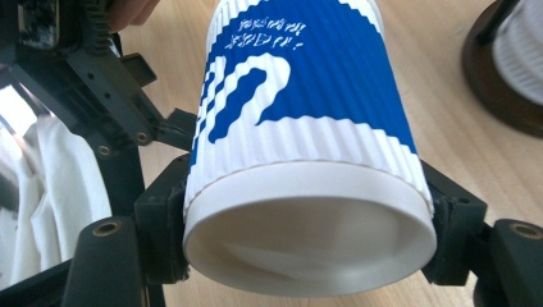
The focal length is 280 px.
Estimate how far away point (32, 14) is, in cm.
10.7
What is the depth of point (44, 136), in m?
0.294
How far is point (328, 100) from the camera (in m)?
0.062
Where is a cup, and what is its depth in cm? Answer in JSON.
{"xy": [301, 128], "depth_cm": 5.9}
